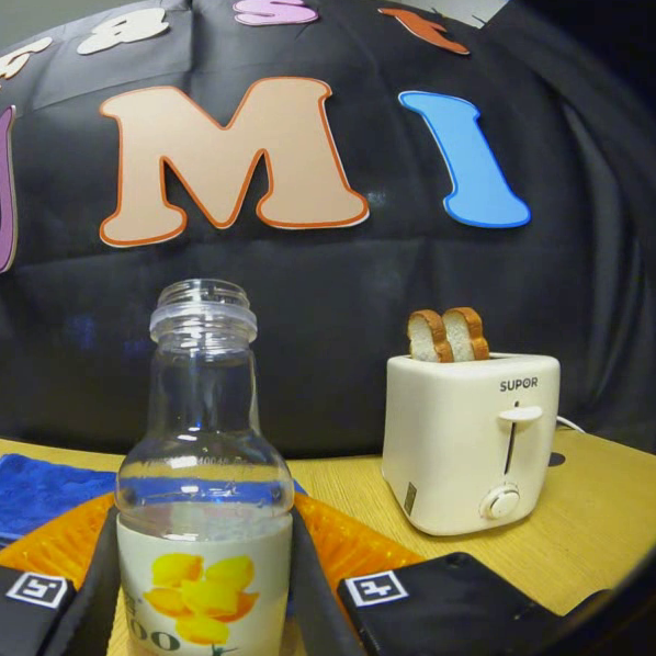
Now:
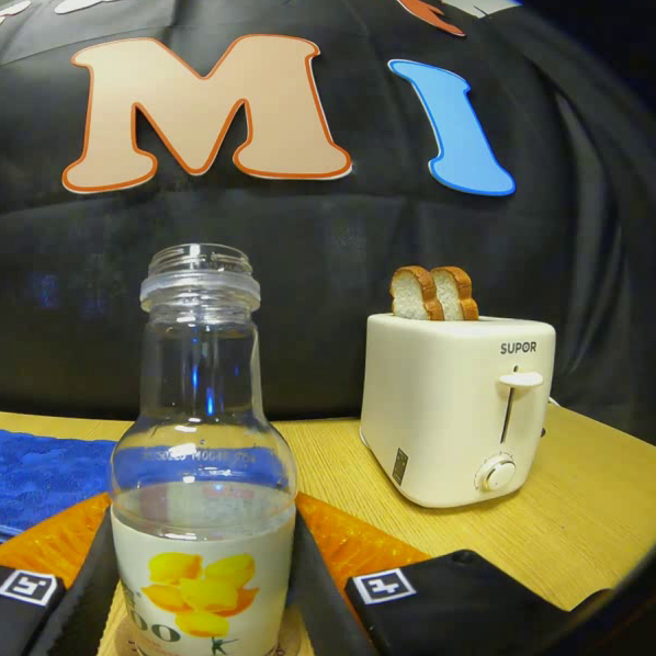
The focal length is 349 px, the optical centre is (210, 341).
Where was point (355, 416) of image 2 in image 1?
[378, 453]
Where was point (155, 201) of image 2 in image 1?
[186, 253]
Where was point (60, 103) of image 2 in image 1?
[93, 153]
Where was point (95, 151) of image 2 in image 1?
[129, 206]
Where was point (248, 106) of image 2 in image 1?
[268, 156]
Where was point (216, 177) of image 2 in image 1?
[242, 229]
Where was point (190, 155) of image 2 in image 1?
[216, 208]
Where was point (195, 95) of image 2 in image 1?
[218, 147]
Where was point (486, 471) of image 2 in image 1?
[490, 500]
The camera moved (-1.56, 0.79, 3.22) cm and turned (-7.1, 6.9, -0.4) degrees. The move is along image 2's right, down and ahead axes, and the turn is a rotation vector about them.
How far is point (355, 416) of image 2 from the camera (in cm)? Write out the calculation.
Match in image 1: (378, 453)
Lens distortion: too large to triangulate
Depth by eye: about 47.1 cm
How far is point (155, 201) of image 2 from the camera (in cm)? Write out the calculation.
Match in image 1: (186, 253)
Lens distortion: too large to triangulate
Depth by eye: about 40.3 cm
